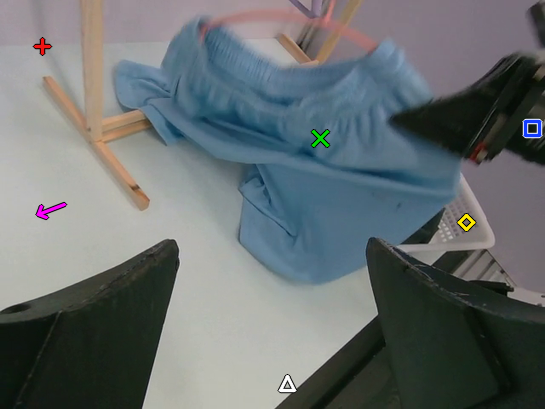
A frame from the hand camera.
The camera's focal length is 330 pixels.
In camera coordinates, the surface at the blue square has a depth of 11.7 inches.
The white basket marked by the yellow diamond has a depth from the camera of 27.6 inches.
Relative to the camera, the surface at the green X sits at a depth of 16.4 inches.
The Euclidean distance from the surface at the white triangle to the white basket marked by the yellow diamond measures 20.0 inches.
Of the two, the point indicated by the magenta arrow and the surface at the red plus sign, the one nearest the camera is the point indicated by the magenta arrow.
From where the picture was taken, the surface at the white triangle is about 17.9 inches away.
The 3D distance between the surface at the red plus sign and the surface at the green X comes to 21.0 inches.
